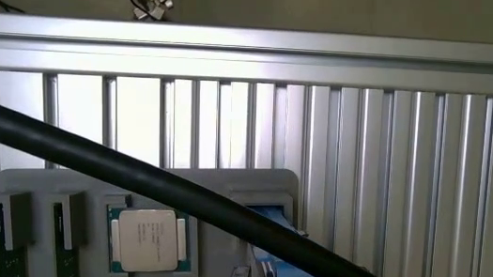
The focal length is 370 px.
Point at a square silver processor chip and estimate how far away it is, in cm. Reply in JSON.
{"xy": [146, 230], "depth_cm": 24.4}
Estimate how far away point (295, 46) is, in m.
0.262
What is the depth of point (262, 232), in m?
0.075
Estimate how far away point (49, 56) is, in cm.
24.9
